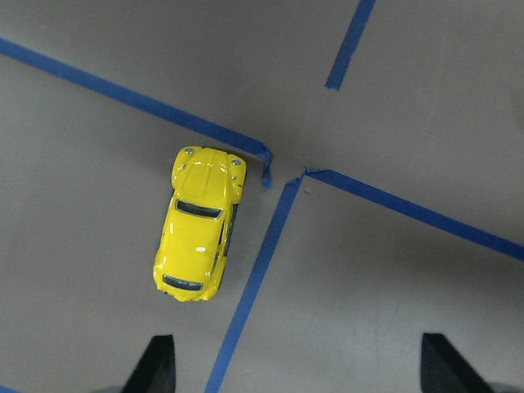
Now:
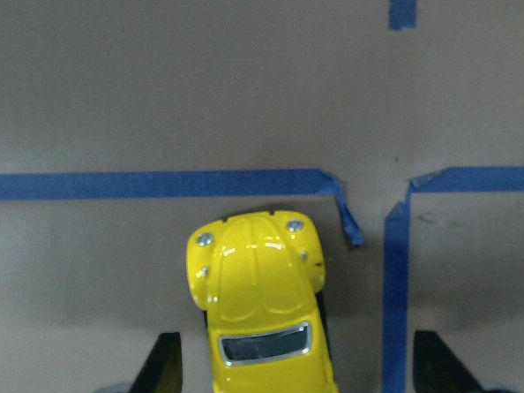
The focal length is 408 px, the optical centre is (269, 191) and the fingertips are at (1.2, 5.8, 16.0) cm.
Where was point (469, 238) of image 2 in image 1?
[326, 210]
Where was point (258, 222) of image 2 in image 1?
[219, 155]
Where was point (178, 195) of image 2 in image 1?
[185, 126]
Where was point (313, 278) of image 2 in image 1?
[235, 192]
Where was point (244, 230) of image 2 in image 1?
[210, 155]
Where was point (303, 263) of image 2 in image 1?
[230, 183]
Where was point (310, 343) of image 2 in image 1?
[219, 217]
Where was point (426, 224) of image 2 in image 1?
[306, 194]
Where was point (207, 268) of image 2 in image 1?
[184, 165]
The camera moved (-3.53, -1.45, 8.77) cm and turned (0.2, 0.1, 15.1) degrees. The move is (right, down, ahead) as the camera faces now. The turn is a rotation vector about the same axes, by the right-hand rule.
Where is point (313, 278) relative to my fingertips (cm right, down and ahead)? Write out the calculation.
Same point in image 1: (235, 192)
Lens distortion: small
Without the rotation = (235, 192) rotated by (-0.2, -0.1, -15.1) degrees = (236, 202)
Disparity in x = 236 - 313 = -77 px
Pixels from centre = 236 - 269 = -33 px
Depth = (focal length · move right - pixels from centre · move ahead) / disparity = (408 · (-3.53) - (-33) · 8.77) / (-77) = (-1440.24 - (-289.41)) / (-77) = -1150.83 / (-77) = 14.9 cm
Right of the camera = (x - centre x) · depth / focal length = (313 - 269) · 14.9 / 408 = 1.6 cm
Down from the camera = (y - centre y) · depth / focal length = (278 - 191) · 14.9 / 408 = 3.2 cm
Offset = (right, down, depth) - fingertips = (1.6, 3.2, 14.9) - (1.2, 5.8, 16.0) = (0.4, -2.6, -1.1) cm
Would the fingertips close on that exact spot? no
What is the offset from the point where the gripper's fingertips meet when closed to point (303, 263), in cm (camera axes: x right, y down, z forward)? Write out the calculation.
Same point in image 1: (230, 183)
Lens distortion: small
Without the rotation = (230, 183) rotated by (-0.2, -0.1, -15.1) degrees = (229, 195)
Disparity in x = 229 - 303 = -74 px
Pixels from centre = 229 - 269 = -40 px
Depth = (focal length · move right - pixels from centre · move ahead) / disparity = (408 · (-3.53) - (-40) · 8.77) / (-74) = (-1440.24 - (-350.8)) / (-74) = -1089.44 / (-74) = 14.7 cm
Right of the camera = (x - centre x) · depth / focal length = (303 - 269) · 14.7 / 408 = 1.2 cm
Down from the camera = (y - centre y) · depth / focal length = (263 - 191) · 14.7 / 408 = 2.6 cm
Offset = (right, down, depth) - fingertips = (1.2, 2.6, 14.7) - (1.2, 5.8, 16.0) = (0.0, -3.2, -1.3) cm
Would the fingertips close on that exact spot? no
